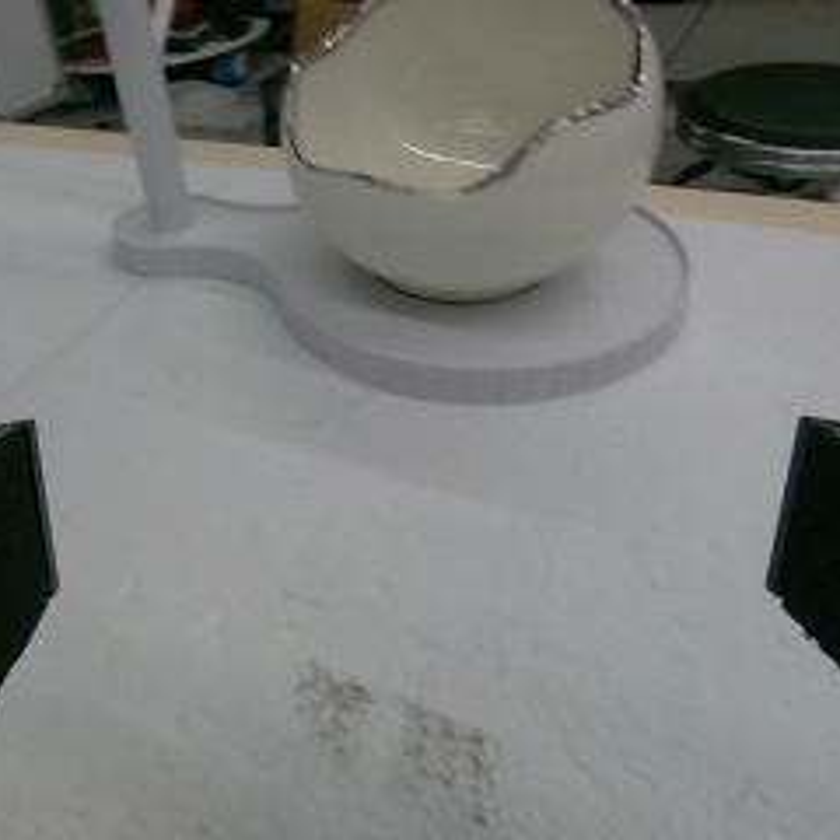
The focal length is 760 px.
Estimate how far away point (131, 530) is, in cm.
22.9
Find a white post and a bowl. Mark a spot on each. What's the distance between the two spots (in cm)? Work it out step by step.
White post: at (155, 120), depth ≈ 32.7 cm
Bowl: at (474, 106), depth ≈ 31.7 cm
Difference in the image plane ≈ 13.6 cm
Depth difference = 32.7 − 31.7 = 1.0 cm
Total distance = √(difference in the image plane² + depth difference²) = √(13.6² + 1.0²) = 13.6 cm
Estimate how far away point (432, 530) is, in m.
0.222
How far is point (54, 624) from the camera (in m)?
0.204
